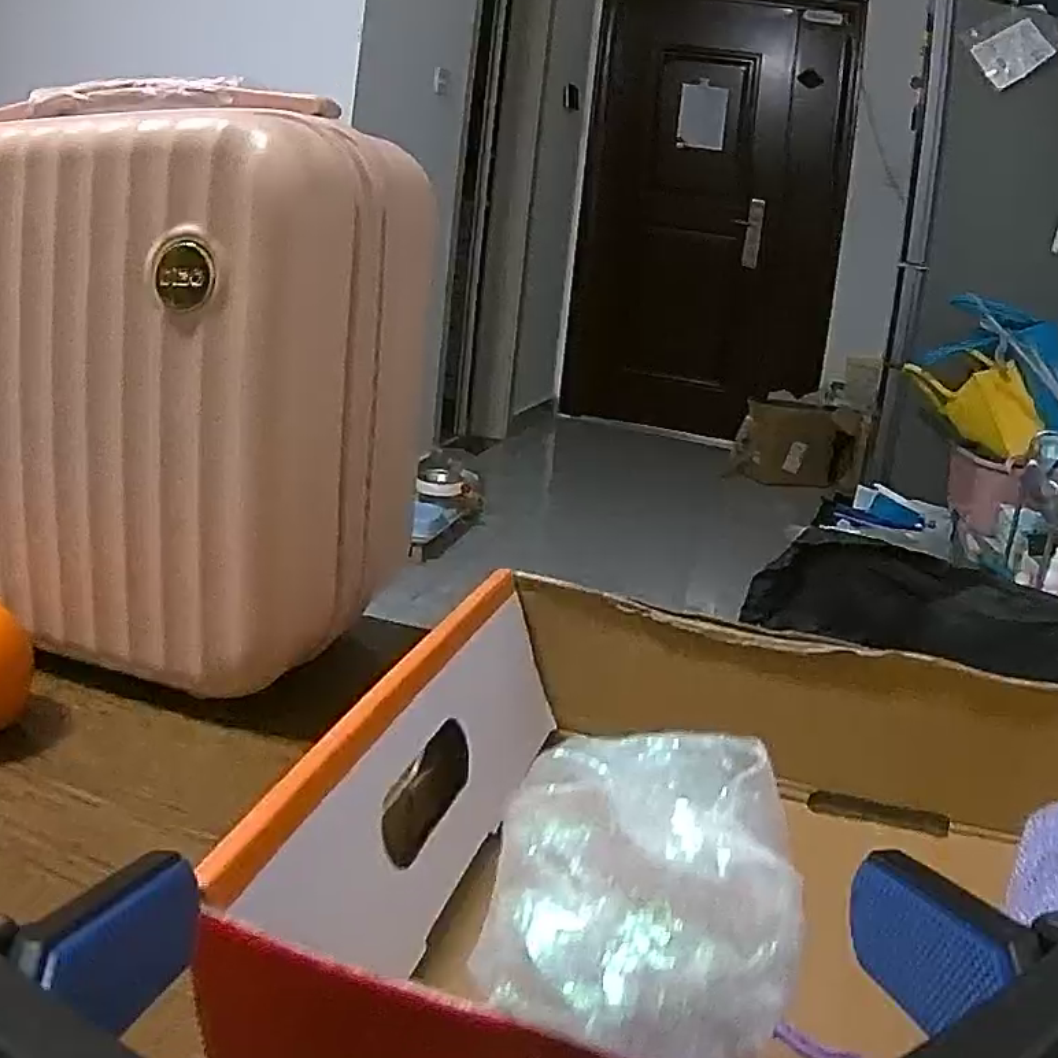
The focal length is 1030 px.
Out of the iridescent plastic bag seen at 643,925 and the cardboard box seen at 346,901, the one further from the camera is the cardboard box.
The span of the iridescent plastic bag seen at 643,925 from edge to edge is 5.6 cm.
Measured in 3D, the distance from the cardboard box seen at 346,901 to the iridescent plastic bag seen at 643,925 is 10.8 cm.
